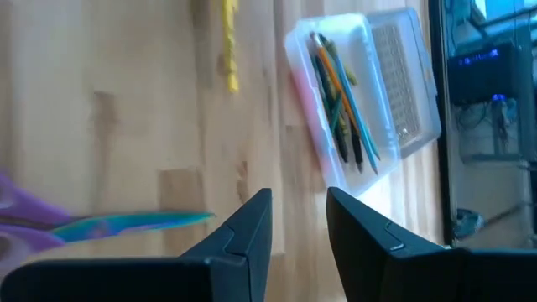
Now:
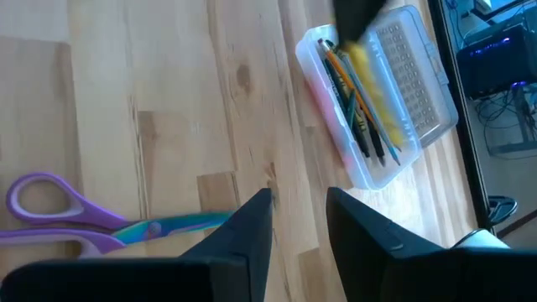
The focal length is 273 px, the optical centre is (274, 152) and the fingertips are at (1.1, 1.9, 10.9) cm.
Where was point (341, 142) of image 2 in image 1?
[320, 146]
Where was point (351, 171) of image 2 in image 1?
[328, 177]
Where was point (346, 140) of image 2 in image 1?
[326, 145]
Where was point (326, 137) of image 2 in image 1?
[306, 139]
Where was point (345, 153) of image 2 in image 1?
[323, 157]
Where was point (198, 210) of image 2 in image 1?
[156, 209]
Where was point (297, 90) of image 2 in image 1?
[281, 85]
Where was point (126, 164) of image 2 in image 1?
[74, 151]
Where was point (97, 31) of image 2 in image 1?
out of view
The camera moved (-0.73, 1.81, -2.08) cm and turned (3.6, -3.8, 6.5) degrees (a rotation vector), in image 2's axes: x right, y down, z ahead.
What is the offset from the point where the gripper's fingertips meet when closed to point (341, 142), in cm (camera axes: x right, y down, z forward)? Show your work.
In image 1: (320, 146)
Lens distortion: small
Without the rotation = (320, 146) rotated by (-3.6, 3.8, -6.5) degrees = (339, 157)
Parallax in y = 157 - 142 = 15 px
Pixels from centre = 157 - 152 = 5 px
Depth = (focal length * move down - pixels from centre * move ahead) / parallax = (273 * 1.81 - 5 * (-2.08)) / 15 = (494.13 - (-10.4)) / 15 = 504.53 / 15 = 33.6 cm
Right of the camera = (x - centre x) * depth / focal length = (341 - 274) * 33.6 / 273 = 8.2 cm
Down from the camera = (y - centre y) * depth / focal length = (142 - 152) * 33.6 / 273 = -1.2 cm
Offset = (right, down, depth) - fingertips = (8.2, -1.2, 33.6) - (1.1, 1.9, 10.9) = (7.1, -3.1, 22.7) cm
Between the fingers? no
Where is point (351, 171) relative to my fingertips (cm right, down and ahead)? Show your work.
In image 1: (328, 177)
Lens distortion: small
Without the rotation = (328, 177) rotated by (-3.6, 3.8, -6.5) degrees = (351, 187)
Parallax in y = 187 - 171 = 16 px
Pixels from centre = 187 - 152 = 35 px
Depth = (focal length * move down - pixels from centre * move ahead) / parallax = (273 * 1.81 - 35 * (-2.08)) / 16 = (494.13 - (-72.8)) / 16 = 566.93 / 16 = 35.4 cm
Right of the camera = (x - centre x) * depth / focal length = (351 - 274) * 35.4 / 273 = 10.0 cm
Down from the camera = (y - centre y) * depth / focal length = (171 - 152) * 35.4 / 273 = 2.5 cm
Offset = (right, down, depth) - fingertips = (10.0, 2.5, 35.4) - (1.1, 1.9, 10.9) = (8.9, 0.6, 24.5) cm
Between the fingers? no
